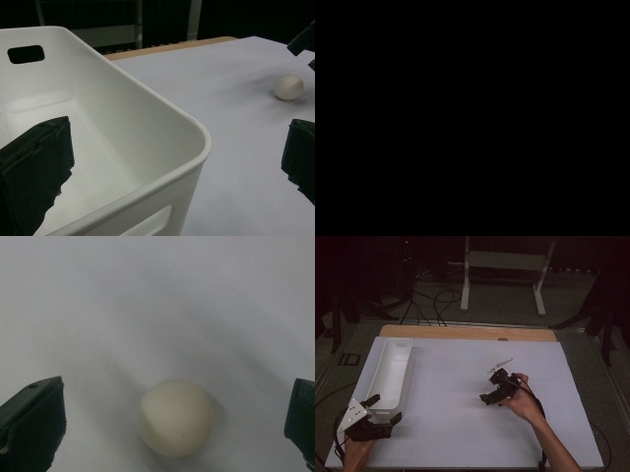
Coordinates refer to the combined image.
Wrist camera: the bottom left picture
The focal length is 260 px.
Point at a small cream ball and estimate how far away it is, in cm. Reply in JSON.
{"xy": [174, 417], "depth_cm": 12.1}
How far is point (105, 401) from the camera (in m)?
0.16
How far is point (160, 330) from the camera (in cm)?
17.3
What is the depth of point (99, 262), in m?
0.19
